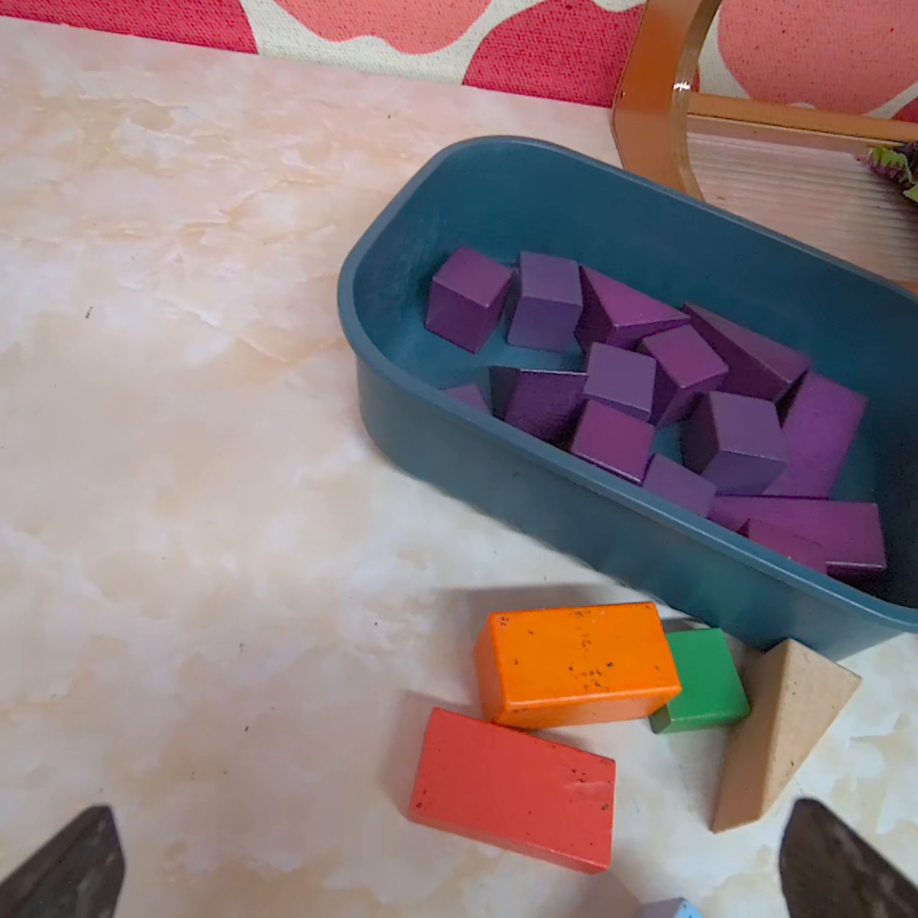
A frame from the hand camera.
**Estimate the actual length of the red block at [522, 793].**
6.0cm

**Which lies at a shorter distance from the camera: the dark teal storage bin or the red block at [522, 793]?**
The red block

